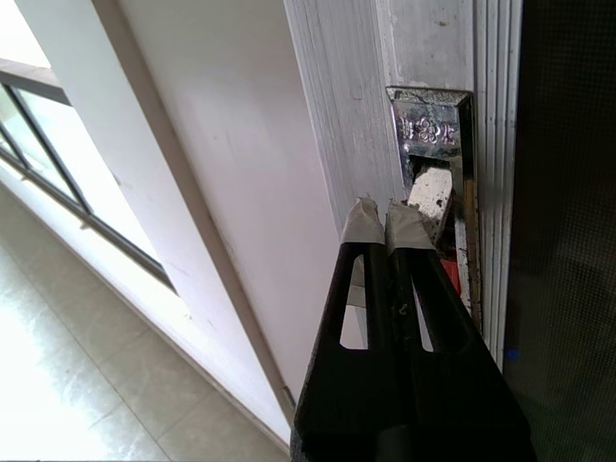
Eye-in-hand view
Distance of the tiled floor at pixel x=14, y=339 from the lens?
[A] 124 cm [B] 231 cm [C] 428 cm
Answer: B
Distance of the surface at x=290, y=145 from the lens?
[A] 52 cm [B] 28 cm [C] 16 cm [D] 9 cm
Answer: A
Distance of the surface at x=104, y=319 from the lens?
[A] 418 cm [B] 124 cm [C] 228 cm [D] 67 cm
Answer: C
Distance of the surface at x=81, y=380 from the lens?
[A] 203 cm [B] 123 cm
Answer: A
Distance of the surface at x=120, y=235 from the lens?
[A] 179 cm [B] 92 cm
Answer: A
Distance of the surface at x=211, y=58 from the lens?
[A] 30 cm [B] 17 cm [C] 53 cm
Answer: C
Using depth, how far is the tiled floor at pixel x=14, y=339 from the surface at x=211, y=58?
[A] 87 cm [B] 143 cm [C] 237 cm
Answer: C
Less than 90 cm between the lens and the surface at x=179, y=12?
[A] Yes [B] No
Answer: A
